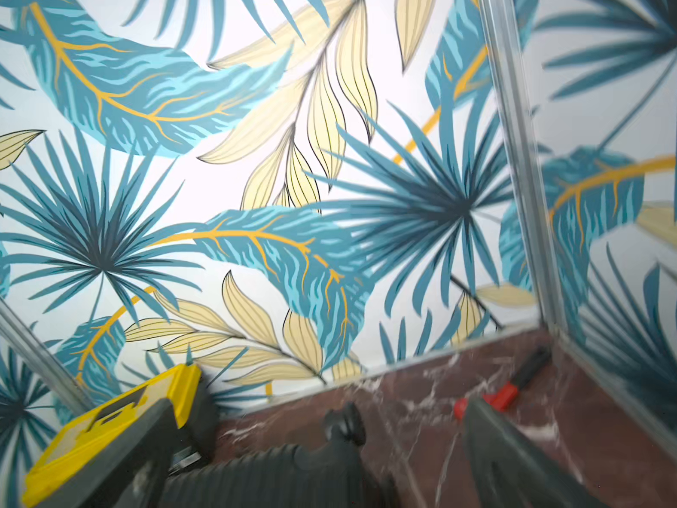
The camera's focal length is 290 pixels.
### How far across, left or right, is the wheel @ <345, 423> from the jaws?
right: 32 mm

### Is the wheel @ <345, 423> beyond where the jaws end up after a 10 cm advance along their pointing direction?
yes

